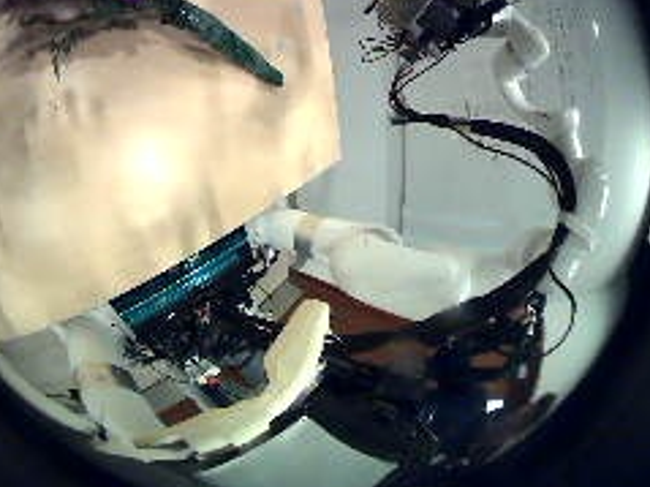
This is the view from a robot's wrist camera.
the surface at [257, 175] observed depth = 39 centimetres
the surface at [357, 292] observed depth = 35 centimetres
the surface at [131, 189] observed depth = 20 centimetres
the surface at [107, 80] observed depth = 10 centimetres
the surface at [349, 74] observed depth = 83 centimetres
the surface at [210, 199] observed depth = 32 centimetres
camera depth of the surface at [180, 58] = 16 centimetres
